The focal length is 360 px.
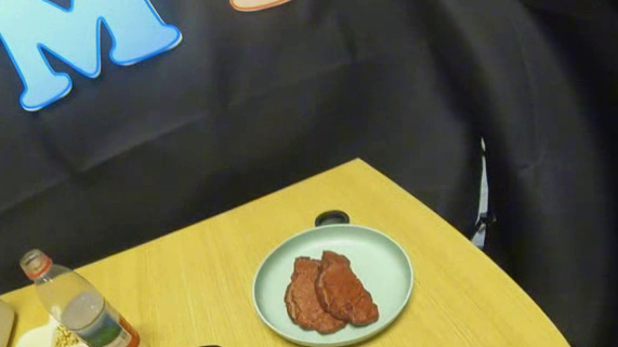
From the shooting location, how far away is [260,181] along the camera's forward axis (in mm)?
732

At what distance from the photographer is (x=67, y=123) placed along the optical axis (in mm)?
534

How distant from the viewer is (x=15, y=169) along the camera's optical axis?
503 mm

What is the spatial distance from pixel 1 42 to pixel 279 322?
737 mm

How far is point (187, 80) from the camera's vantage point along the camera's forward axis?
616 millimetres

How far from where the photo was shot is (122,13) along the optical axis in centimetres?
53.1

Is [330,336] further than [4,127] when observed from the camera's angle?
No

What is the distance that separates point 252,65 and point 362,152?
0.33m

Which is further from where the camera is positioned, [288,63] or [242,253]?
[288,63]

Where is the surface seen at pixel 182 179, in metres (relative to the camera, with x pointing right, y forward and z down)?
(-0.252, 0.663, 0.013)

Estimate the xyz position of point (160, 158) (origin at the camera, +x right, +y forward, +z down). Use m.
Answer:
(-0.285, 0.633, -0.037)

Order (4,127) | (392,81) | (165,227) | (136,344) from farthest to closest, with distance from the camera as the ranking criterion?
(392,81) > (165,227) > (4,127) > (136,344)

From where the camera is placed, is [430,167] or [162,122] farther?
[430,167]

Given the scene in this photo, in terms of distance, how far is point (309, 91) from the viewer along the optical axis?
722 millimetres

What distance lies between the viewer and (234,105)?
665 mm

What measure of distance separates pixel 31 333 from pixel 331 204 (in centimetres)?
57.9

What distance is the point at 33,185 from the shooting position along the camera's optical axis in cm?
52.8

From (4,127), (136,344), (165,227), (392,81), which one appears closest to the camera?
(136,344)

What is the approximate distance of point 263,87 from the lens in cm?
67.9

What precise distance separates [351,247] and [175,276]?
280 millimetres

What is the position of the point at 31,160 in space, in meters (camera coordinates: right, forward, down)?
(-0.522, 0.516, -0.046)

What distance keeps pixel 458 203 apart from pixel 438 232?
0.49m

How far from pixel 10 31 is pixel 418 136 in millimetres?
932
